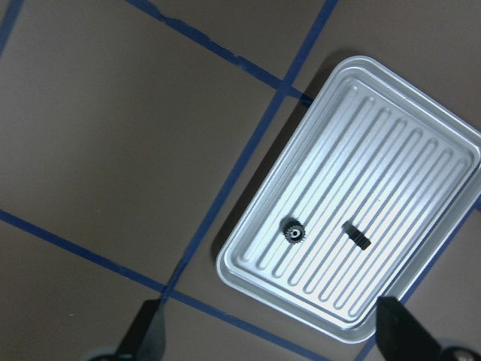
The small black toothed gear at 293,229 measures 0.023 m across.
